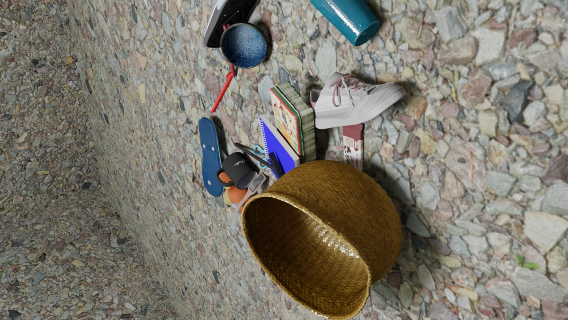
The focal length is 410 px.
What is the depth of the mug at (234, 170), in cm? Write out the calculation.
Edge pixels: (246, 155), (223, 186)
Real size across the view ~ 11.6 cm
Size in the image = sqrt((246 - 223)**2 + (186 - 155)**2) = 39 px
Distance = focal length * real size / size in the image = 410 * 11.6 / 39 = 121.9 cm
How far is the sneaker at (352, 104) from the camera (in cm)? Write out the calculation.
Edge pixels: (311, 103), (405, 90)
Real size across the view ~ 18.1 cm
Size in the image = sqrt((405 - 311)**2 + (103 - 90)**2) = 95 px
Distance = focal length * real size / size in the image = 410 * 18.1 / 95 = 78.1 cm
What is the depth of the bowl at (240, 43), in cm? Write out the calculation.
Edge pixels: (220, 45), (267, 45)
Real size across the view ~ 11.6 cm
Size in the image = 267 - 220 = 47 px
Distance = focal length * real size / size in the image = 410 * 11.6 / 47 = 101.2 cm
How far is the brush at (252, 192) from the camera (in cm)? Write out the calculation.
Edge pixels: (263, 173), (236, 211)
Real size across the view ~ 13.7 cm
Size in the image = sqrt((263 - 236)**2 + (211 - 173)**2) = 47 px
Distance = focal length * real size / size in the image = 410 * 13.7 / 47 = 119.5 cm
